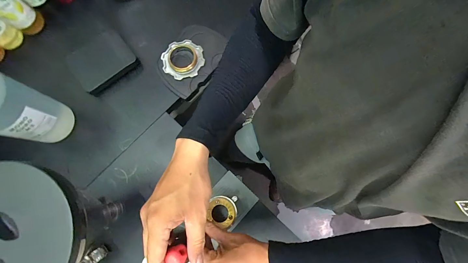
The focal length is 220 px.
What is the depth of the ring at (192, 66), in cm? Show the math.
Edges: (160, 59), (205, 59)
True span ≈ 12.0 cm
Apparent span = 205 − 160 = 45 px
Depth = focal length × true span / apparent span = 220 × 12.0 / 45 = 58.7 cm
